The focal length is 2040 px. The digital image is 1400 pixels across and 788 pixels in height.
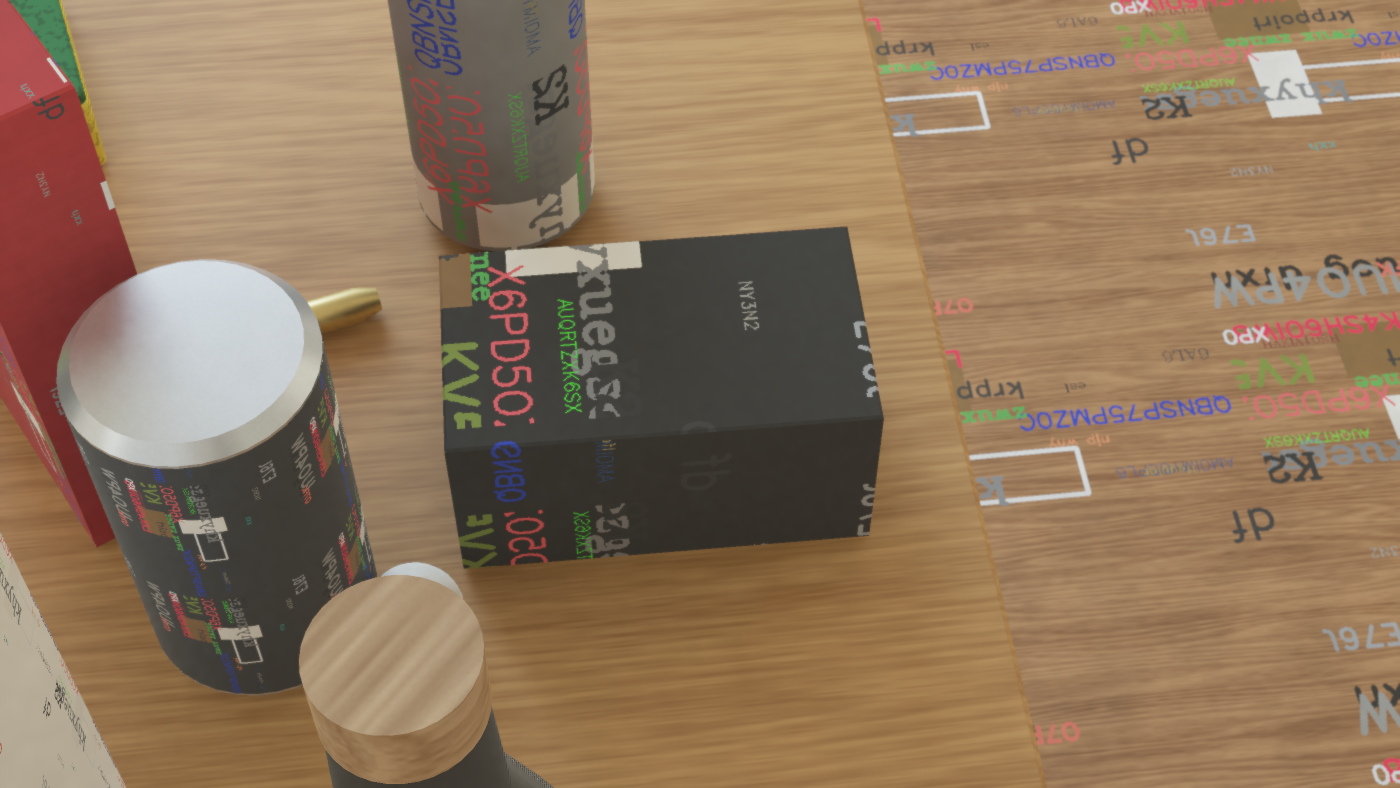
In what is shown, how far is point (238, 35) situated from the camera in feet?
2.471

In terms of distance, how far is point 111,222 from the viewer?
20.90 inches

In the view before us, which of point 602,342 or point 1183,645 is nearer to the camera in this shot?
point 602,342

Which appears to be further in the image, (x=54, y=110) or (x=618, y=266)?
(x=618, y=266)

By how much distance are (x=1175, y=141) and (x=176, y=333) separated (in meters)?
1.380

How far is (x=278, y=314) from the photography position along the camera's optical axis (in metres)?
0.516

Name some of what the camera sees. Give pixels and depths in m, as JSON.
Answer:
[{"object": "box", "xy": [657, 396], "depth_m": 0.576}]

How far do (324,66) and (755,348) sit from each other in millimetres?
243

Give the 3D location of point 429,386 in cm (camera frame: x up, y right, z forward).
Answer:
(0.2, -8.7, 65.5)

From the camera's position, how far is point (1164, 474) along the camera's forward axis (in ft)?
5.094

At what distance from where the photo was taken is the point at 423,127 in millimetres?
648

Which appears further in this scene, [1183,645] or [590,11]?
[1183,645]

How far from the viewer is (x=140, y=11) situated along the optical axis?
761 millimetres

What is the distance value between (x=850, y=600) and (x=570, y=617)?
0.274 ft

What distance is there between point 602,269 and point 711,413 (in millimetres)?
62

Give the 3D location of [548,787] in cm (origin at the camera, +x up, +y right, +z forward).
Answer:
(-7.9, -3.0, 40.8)

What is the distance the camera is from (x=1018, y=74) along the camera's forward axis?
1.813m

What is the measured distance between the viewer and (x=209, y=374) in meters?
0.504
